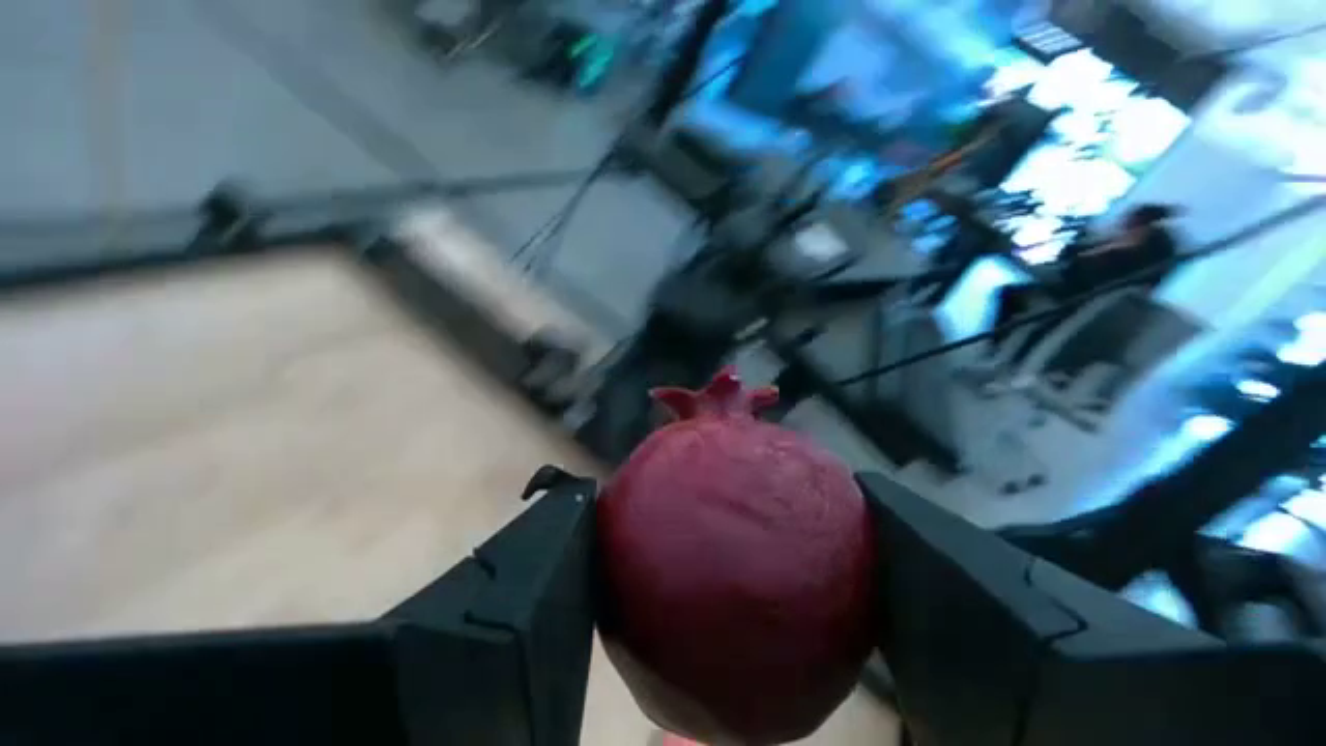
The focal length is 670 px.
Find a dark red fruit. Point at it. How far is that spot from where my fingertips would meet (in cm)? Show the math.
Where the fingertips would meet: at (730, 497), depth ≈ 11.0 cm
Dark red fruit: at (734, 517), depth ≈ 8.8 cm
Forward = object depth - fingertip depth = 8.8 - 11.0 = -2.2 cm
Right of the fingertips ≈ -0.1 cm
Down from the fingertips ≈ -0.1 cm
Distance = √(forward² + right² + down²) = √((-2.2)² + (-0.1)² + (-0.1)²) = 2.2 cm
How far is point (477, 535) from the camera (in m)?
0.52
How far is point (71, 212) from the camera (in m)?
1.72
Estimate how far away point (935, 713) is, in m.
0.08
